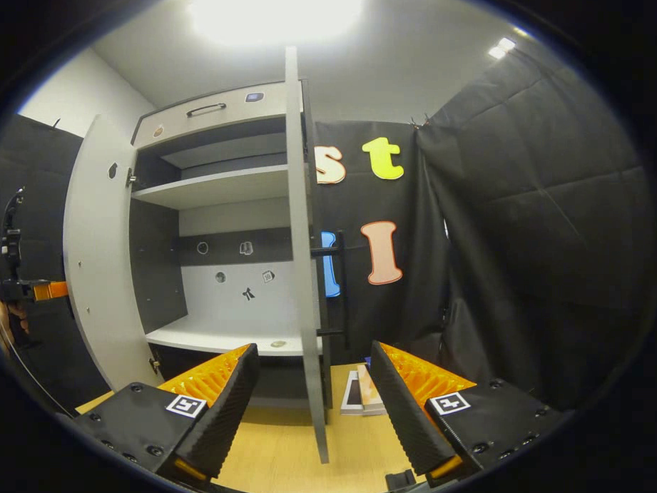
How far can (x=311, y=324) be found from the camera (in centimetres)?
20.0

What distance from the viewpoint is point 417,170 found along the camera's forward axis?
1047 mm

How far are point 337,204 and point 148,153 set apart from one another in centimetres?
78.8

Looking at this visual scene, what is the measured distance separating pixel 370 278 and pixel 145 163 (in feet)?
3.200

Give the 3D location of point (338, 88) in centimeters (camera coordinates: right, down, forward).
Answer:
(8.3, -112.9, 112.9)

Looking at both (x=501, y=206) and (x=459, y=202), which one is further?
(x=459, y=202)

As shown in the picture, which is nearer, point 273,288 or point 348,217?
point 273,288

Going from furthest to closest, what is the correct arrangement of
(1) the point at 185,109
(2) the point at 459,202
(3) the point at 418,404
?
(2) the point at 459,202
(1) the point at 185,109
(3) the point at 418,404

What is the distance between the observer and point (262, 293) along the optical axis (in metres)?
0.716

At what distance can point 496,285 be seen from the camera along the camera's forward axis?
68.5 cm

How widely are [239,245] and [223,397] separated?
68.6 cm

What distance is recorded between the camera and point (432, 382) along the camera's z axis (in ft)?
0.281

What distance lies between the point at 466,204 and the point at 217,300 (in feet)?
3.327

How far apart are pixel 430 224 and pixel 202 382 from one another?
1.092m

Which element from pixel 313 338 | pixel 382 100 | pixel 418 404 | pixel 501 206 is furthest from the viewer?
pixel 382 100

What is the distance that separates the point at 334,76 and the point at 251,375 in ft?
5.548

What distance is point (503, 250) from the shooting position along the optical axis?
2.083ft

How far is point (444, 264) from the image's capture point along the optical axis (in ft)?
3.183

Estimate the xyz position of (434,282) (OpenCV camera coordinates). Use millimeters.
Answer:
(492, 184, 982)

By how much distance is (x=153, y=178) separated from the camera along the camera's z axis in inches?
19.29

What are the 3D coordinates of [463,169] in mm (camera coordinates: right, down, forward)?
(543, -349, 764)

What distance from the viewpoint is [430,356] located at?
0.932m

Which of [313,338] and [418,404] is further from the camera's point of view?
[313,338]
